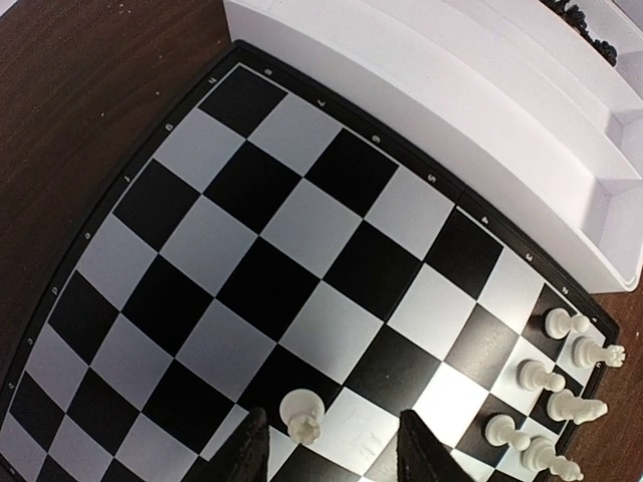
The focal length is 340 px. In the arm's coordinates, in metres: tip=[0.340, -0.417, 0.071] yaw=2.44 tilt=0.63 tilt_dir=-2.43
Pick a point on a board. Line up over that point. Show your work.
Board: at (275, 248)
Going straight down, the gripper lands at: (324, 399)
Offset right in the image: about -0.020 m
Offset up in the image: about 0.061 m
Image right, in the arm's axes = (cos(yaw), sin(yaw)) = (cos(2.44), sin(2.44)) = (-0.764, 0.645)
Image up, in the arm's axes = (-sin(yaw), cos(yaw)) = (-0.645, -0.764)
Move = offset right * image right + offset up * image up = -0.020 * (-0.764, 0.645) + 0.061 * (-0.645, -0.764) = (-0.024, -0.060) m
New position = tip + move = (0.340, -0.417) + (-0.024, -0.060) = (0.316, -0.477) m
Distance to move = sqrt((-0.024)^2 + (-0.060)^2) = 0.065 m
Lined up to begin with (within 0.02 m)? 0.065 >= 0.02, so no
